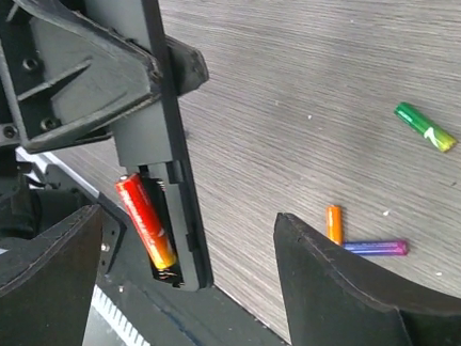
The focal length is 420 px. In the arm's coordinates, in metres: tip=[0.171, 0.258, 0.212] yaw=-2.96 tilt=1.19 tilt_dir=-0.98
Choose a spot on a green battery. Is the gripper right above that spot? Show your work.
Green battery: at (439, 137)
Where the gripper would land: (390, 225)
Gap right in the picture: about 0.036 m
Gap up in the picture: about 0.054 m
Picture right, in the arm's axes = (cos(yaw), sin(yaw)) = (cos(-2.96), sin(-2.96)) = (-0.984, -0.181)
Picture up, in the arm's axes = (-sin(yaw), cos(yaw)) = (0.181, -0.984)
Move = gap right * picture right + gap up * picture up = 0.036 * (-0.984, -0.181) + 0.054 * (0.181, -0.984) = (-0.026, -0.060) m
Goal = tip + move = (0.171, 0.258) + (-0.026, -0.060) = (0.145, 0.198) m
Length of the move = sqrt((-0.026)^2 + (-0.060)^2) = 0.065 m
Lined up (within 0.02 m)? 0.065 >= 0.02, so no
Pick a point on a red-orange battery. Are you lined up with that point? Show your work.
Red-orange battery: at (130, 187)
Where the gripper would land: (390, 225)
Gap right in the picture: about -0.033 m
Gap up in the picture: about 0.014 m
Picture right, in the arm's axes = (cos(yaw), sin(yaw)) = (cos(-2.96), sin(-2.96)) = (-0.984, -0.181)
Picture up, in the arm's axes = (-sin(yaw), cos(yaw)) = (0.181, -0.984)
Move = gap right * picture right + gap up * picture up = -0.033 * (-0.984, -0.181) + 0.014 * (0.181, -0.984) = (0.035, -0.008) m
Goal = tip + move = (0.171, 0.258) + (0.035, -0.008) = (0.206, 0.250) m
Length of the move = sqrt(0.035^2 + (-0.008)^2) = 0.036 m
Lined up (within 0.02 m)? 0.036 >= 0.02, so no
